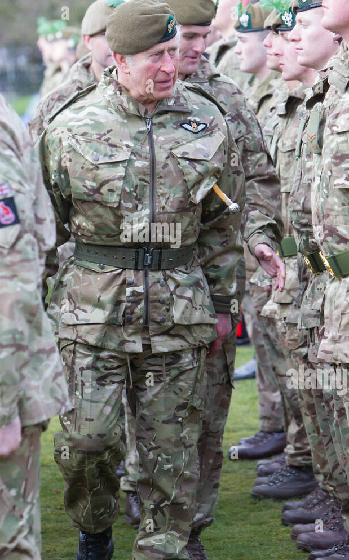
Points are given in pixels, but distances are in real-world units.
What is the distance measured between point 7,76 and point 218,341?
66.1m

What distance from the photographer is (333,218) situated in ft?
26.6

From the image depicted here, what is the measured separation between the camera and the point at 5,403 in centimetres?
560

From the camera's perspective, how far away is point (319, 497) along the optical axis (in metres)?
11.1

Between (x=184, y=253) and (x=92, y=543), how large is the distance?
140cm

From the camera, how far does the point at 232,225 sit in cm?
910

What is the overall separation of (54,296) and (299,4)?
2.58 meters

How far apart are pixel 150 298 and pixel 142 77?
897mm

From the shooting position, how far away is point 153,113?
846cm

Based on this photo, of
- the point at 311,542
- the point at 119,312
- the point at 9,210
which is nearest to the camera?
the point at 9,210

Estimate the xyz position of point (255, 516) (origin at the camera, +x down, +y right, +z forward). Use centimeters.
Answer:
(132, 45, 1149)

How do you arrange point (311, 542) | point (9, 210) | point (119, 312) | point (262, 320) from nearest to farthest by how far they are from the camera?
point (9, 210), point (119, 312), point (311, 542), point (262, 320)

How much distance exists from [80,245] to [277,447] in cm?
554

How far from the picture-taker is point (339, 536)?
33.4 ft

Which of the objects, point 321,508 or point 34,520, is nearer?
point 34,520

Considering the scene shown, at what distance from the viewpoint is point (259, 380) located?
13.9 metres

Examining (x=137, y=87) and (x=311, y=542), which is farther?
(x=311, y=542)

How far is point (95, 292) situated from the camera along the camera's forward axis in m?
8.33

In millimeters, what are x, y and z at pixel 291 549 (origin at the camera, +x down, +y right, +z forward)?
(1351, 584, 10349)

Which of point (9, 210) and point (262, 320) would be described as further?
point (262, 320)

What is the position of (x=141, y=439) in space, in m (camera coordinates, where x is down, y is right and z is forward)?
(0.66, -0.14, 8.57)

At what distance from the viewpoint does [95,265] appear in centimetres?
843

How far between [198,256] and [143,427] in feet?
3.06
